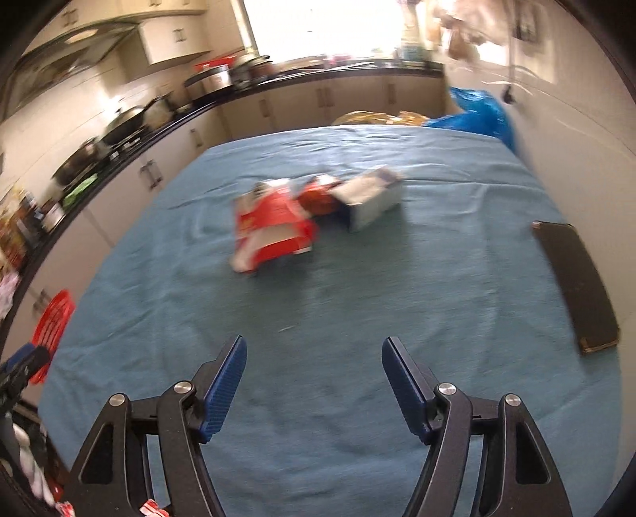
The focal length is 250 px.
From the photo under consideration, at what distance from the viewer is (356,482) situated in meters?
0.101

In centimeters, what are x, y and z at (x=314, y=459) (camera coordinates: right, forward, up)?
(0.1, 11.6, -11.0)

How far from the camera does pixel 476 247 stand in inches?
7.58

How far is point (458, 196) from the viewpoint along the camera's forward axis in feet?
0.796

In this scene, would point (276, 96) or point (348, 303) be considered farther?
point (276, 96)

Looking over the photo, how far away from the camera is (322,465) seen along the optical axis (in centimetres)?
11.3

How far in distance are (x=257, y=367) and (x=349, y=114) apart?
3.064 ft

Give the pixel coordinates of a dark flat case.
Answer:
[576, 286]

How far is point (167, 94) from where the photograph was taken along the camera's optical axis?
4.031 feet

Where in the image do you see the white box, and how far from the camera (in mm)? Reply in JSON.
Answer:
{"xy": [370, 201], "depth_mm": 212}

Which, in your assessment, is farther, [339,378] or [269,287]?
[269,287]

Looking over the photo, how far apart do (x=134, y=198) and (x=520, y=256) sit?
1.266m

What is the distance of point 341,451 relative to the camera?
4.59 inches

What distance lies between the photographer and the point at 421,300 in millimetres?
173

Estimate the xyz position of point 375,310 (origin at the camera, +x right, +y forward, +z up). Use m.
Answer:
(0.046, 0.175, -0.026)

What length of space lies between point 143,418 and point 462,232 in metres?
0.270

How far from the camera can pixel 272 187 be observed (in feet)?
0.739

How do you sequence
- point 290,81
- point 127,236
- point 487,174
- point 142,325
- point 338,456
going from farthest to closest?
point 290,81 > point 127,236 > point 487,174 > point 142,325 > point 338,456

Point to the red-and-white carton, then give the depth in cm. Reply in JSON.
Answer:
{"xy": [274, 228], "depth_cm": 20.4}

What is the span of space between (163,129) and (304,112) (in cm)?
83.3
